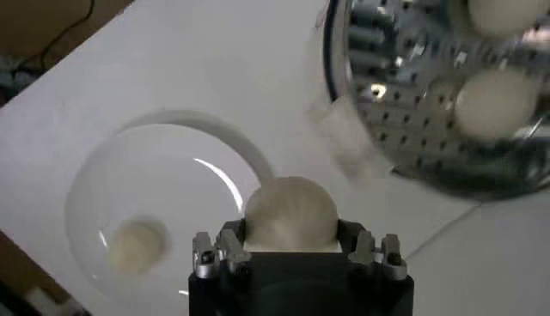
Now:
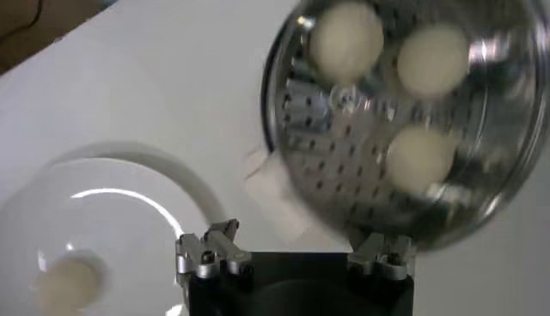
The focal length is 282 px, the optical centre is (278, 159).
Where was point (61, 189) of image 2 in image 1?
[122, 154]
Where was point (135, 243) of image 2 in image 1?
[193, 205]
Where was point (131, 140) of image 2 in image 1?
[181, 103]
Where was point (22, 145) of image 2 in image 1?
[84, 115]
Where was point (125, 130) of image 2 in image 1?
[176, 94]
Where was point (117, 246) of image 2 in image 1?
[176, 209]
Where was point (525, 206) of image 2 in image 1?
out of view
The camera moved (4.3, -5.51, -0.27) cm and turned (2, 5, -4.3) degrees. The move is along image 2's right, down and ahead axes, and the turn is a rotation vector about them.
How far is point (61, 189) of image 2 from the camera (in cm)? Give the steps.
Same point in image 1: (122, 154)
Lens distortion: small
Corrected for the turn = (122, 154) rotated by (-2, -5, 4.3) degrees = (89, 151)
Parallax in y = 151 - 189 = -38 px
Pixels from centre = 151 - 159 = -8 px
Depth = (focal length * move down - pixels from centre * move ahead) / parallax = (282 * (-5.51) - (-8) * (-0.27)) / (-38) = (-1553.82 - 2.16) / (-38) = -1555.98 / (-38) = 40.9 cm
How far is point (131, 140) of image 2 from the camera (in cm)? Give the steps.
Same point in image 1: (181, 103)
Lens distortion: small
Corrected for the turn = (181, 103) rotated by (-2, -5, 4.3) degrees = (158, 103)
Parallax in y = 103 - 140 = -37 px
Pixels from centre = 103 - 159 = -56 px
Depth = (focal length * move down - pixels from centre * move ahead) / parallax = (282 * (-5.51) - (-56) * (-0.27)) / (-37) = (-1553.82 - 15.12) / (-37) = -1568.94 / (-37) = 42.4 cm
